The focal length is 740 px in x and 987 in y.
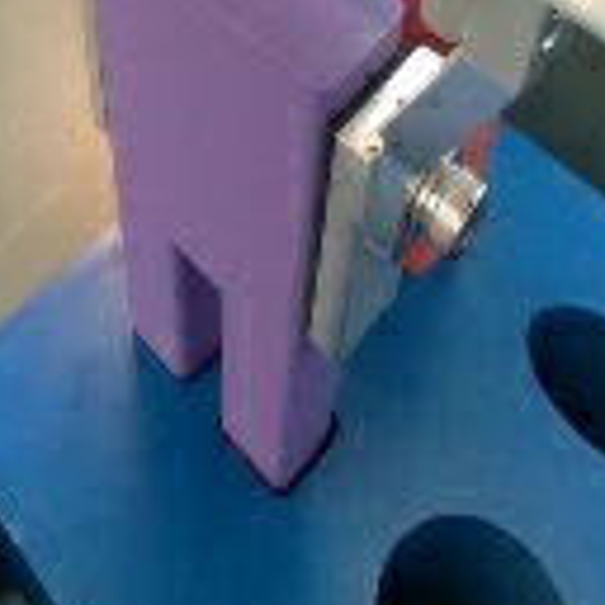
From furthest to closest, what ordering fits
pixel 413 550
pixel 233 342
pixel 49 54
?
pixel 49 54 → pixel 413 550 → pixel 233 342

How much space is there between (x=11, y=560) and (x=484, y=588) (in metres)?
0.119

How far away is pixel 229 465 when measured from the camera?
0.573 ft

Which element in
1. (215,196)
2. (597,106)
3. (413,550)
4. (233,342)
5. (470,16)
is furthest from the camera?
(597,106)

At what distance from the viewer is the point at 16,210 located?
0.885 feet

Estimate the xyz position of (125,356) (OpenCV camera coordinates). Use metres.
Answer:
(-0.045, 0.010, 0.185)

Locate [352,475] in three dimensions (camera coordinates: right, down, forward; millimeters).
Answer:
(11, 31, 177)

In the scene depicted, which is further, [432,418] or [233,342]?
[432,418]

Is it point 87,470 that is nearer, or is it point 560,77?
point 87,470

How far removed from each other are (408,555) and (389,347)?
1.57 inches

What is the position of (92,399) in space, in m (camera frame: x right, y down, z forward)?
(-0.052, 0.018, 0.178)

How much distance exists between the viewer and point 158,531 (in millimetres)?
164

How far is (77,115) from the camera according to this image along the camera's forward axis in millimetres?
297

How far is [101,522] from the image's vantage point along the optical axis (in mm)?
163

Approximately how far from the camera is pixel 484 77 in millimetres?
103

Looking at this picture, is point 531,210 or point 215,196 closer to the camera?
point 215,196

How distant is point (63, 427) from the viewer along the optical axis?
17.3 cm

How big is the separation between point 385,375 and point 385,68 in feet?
0.298

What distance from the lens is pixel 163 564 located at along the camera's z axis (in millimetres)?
161

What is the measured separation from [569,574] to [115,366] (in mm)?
112

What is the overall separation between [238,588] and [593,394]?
0.388 feet

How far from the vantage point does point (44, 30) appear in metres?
0.320

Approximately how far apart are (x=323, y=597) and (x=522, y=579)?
0.049m
